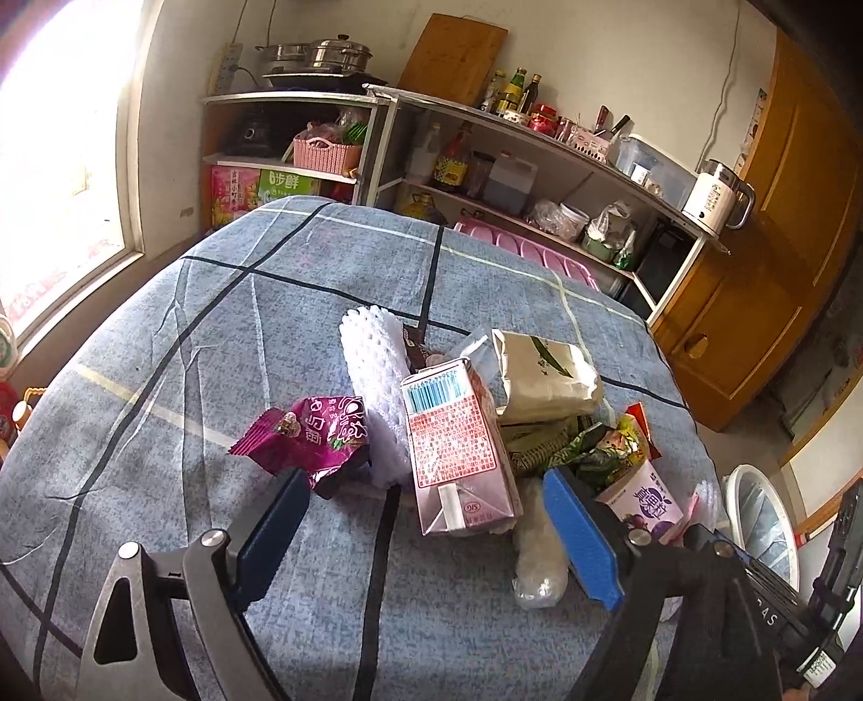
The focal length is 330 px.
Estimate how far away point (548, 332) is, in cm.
31.8
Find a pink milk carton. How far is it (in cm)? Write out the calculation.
Position in the image: (459, 459)
Opposite edges: (409, 453), (501, 440)
Size in pixels = √((501 - 409)² + (453 - 440)²) = 93 px
Actual size ≈ 3.8 cm
Depth = focal length × actual size / size in pixels = 330 × 3.8 / 93 = 13.5 cm
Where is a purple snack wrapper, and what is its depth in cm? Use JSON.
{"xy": [307, 437], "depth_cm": 13.2}
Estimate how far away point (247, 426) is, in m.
0.162
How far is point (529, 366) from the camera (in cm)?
19.0
